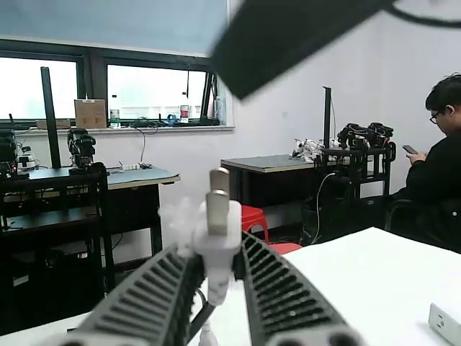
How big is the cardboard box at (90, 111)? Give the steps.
True size ≈ 13.3 cm
Endpoints: (90, 99), (90, 128)
Apparent size = 128 − 99 = 29 px
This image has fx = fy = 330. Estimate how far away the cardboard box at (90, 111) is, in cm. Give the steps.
Distance from the camera = focal length × true size / apparent size = 330 × 13.3 / 29 = 151.3 cm
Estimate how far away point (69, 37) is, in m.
1.523
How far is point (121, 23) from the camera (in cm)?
160.6
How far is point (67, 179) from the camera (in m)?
0.974
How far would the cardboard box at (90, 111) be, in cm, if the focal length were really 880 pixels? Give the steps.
Distance from the camera = focal length × true size / apparent size = 880 × 13.3 / 29 = 403.6 cm
